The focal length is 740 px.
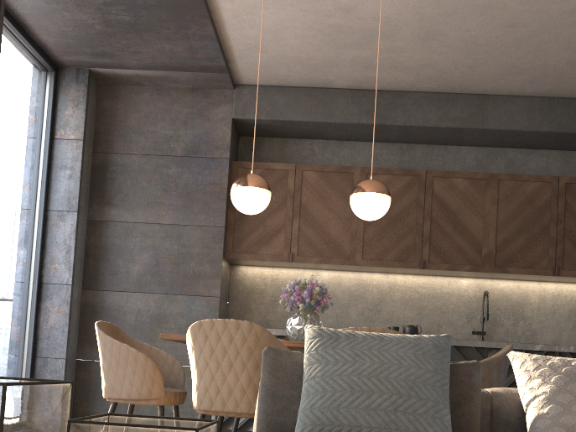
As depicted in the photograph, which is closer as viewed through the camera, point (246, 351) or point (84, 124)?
point (246, 351)

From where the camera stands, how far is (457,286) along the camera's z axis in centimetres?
664

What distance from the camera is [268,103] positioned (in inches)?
259

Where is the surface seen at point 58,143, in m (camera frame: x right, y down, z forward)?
(-1.89, -0.59, 6.27)

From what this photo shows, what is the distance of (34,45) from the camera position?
233 inches

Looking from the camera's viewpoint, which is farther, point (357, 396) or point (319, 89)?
point (319, 89)

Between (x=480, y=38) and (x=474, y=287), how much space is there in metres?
2.22

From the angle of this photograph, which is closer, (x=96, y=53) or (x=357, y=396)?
(x=357, y=396)

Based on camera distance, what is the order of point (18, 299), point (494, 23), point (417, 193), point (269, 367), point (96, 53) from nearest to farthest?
point (269, 367) → point (494, 23) → point (18, 299) → point (96, 53) → point (417, 193)

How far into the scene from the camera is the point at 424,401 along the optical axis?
232 centimetres

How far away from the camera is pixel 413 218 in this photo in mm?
6444

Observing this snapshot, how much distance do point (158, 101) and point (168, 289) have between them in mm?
1647

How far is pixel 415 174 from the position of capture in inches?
257

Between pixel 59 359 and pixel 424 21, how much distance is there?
3763 mm

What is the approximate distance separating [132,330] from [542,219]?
363 cm

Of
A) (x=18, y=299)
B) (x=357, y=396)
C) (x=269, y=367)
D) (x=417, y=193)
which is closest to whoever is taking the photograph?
(x=357, y=396)

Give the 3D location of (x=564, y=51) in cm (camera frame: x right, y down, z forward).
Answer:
(202, -118, 561)

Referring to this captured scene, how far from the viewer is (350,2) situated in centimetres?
513

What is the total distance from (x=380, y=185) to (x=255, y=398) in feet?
4.99

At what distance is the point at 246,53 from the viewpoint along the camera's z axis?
6.02 metres

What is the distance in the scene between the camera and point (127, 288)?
20.7ft

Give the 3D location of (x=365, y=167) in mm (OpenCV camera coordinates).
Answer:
(678, -414, 6557)

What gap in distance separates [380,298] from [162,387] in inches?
122
